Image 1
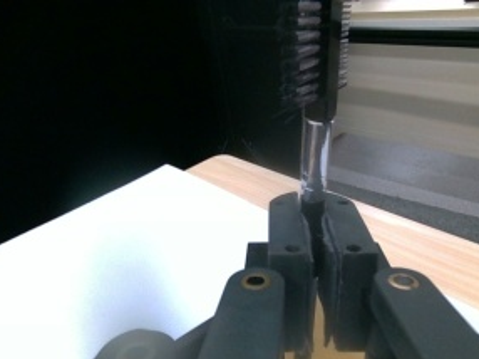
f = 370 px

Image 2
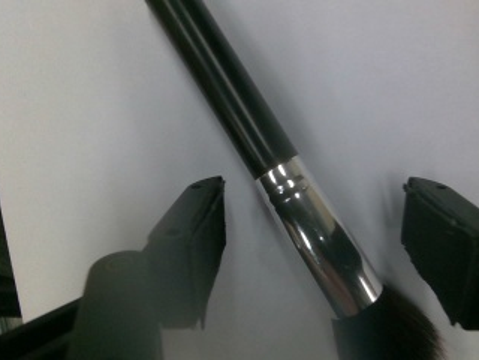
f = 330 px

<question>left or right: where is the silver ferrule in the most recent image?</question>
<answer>right</answer>
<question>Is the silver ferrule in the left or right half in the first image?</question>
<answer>right</answer>
